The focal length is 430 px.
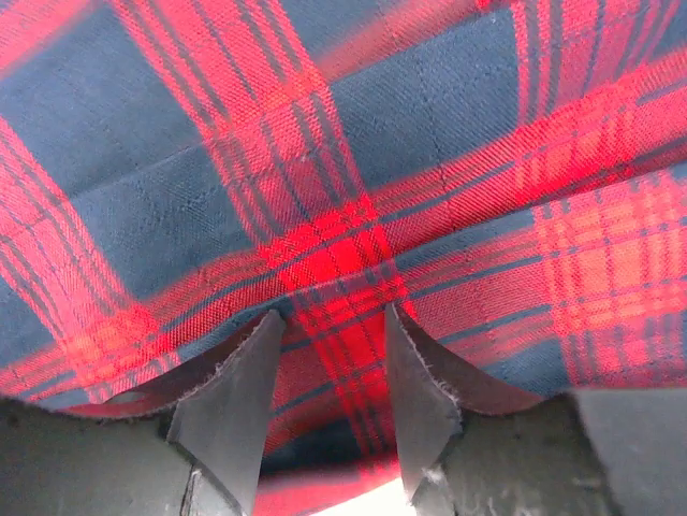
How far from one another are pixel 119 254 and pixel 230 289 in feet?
0.131

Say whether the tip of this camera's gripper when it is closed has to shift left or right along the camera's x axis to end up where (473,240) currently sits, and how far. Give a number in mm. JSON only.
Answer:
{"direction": "right", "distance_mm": 46}

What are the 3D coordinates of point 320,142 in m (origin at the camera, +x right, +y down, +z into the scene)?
(-0.008, -0.036, 0.130)

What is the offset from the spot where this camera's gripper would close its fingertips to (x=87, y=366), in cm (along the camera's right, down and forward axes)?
(-8.7, 1.8, 0.1)

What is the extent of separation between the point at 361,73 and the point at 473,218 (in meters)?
0.056

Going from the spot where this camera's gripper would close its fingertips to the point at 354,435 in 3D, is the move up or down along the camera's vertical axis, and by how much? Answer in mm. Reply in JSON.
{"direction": "down", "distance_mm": 42}

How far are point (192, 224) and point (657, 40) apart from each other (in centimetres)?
14.6

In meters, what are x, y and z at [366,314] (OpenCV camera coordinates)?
(0.007, 0.018, 0.140)

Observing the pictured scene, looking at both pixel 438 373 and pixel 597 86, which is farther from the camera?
pixel 597 86

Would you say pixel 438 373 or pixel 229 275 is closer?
pixel 438 373

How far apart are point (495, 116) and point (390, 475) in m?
0.124

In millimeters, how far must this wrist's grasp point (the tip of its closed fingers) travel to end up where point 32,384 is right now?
113

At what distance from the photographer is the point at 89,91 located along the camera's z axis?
0.430 feet

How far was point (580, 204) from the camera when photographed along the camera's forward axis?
12.9 centimetres

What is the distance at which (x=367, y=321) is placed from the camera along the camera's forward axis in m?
0.141

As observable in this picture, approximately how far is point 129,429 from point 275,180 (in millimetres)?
100

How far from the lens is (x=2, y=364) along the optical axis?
15.3 cm

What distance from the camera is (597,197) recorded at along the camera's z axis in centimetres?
12.8

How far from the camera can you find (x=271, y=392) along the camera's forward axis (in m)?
0.119

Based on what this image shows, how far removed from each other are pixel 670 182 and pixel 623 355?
0.056 m

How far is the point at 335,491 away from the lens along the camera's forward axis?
5.83 inches

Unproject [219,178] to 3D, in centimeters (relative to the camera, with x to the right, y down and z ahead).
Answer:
(-4.0, -2.6, 13.5)

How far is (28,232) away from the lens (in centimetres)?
14.2

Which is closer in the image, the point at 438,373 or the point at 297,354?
the point at 438,373

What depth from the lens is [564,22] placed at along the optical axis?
0.117m
